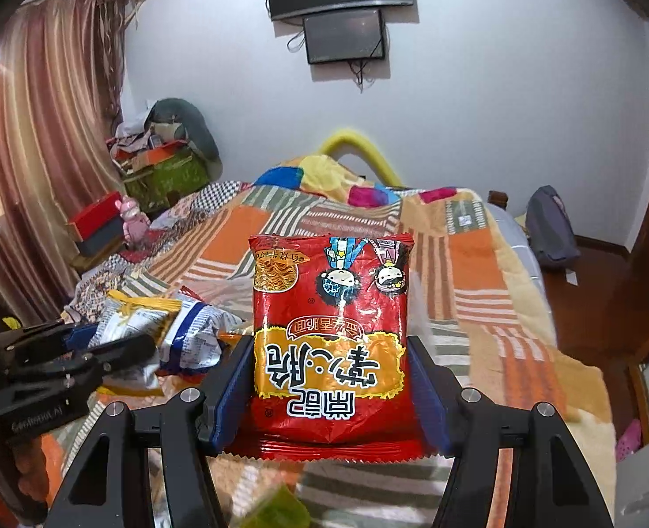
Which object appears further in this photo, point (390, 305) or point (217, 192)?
point (217, 192)

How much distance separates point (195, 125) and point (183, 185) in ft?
1.313

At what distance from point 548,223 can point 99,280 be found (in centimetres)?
199.5

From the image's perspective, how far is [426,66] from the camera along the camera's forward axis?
1.028m

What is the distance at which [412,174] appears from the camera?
55.83 inches

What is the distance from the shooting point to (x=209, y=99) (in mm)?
1413

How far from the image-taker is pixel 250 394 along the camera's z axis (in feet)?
0.305

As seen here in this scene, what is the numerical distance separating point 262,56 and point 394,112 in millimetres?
810

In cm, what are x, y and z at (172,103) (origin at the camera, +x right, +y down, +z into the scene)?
(-98.7, -105.9, 135.2)

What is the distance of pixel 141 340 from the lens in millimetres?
137

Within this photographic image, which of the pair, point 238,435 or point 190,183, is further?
point 190,183

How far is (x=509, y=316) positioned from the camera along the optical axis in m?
0.329

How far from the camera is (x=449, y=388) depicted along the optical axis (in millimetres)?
77

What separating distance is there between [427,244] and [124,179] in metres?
1.820

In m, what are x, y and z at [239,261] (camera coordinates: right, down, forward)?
(-0.181, -0.006, 0.563)

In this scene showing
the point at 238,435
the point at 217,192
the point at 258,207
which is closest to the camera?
the point at 238,435

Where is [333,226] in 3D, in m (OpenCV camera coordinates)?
(0.018, -0.077, 0.559)

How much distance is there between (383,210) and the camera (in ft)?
1.989

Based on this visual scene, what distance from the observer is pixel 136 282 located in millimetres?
501

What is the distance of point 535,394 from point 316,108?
1.535 metres

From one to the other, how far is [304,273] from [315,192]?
668 millimetres

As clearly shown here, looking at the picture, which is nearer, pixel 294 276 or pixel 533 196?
pixel 294 276

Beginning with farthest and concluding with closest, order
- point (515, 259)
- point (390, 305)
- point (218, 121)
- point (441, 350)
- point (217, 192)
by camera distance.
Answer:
point (218, 121), point (217, 192), point (515, 259), point (441, 350), point (390, 305)
